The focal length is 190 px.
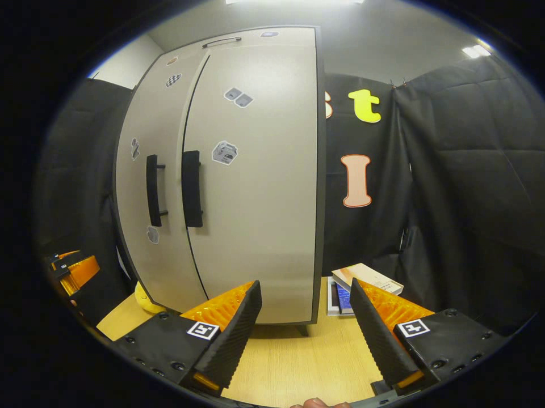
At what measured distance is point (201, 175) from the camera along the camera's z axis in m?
0.273

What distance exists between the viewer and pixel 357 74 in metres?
0.768

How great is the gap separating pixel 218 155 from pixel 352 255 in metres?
0.870

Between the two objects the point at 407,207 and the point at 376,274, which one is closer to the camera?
the point at 376,274

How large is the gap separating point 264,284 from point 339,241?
2.040ft

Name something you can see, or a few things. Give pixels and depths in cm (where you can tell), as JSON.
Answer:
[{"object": "cabinet", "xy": [253, 186], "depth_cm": 28.8}, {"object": "table", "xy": [304, 363]}]

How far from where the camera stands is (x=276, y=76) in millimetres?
253

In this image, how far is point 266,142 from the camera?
0.906 ft

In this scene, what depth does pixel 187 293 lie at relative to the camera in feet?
1.062

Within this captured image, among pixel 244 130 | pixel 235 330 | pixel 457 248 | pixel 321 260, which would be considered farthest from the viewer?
pixel 457 248

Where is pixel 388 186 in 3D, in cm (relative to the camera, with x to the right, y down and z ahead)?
(60.6, -10.9, 81.0)

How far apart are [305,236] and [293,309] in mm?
211

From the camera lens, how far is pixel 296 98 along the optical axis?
266mm

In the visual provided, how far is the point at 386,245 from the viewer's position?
81.5 centimetres

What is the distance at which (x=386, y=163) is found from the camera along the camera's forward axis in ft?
2.641

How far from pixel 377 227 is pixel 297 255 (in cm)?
74.1

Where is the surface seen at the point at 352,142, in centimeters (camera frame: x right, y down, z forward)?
(39.1, -35.7, 79.7)

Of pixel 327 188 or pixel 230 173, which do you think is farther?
pixel 327 188
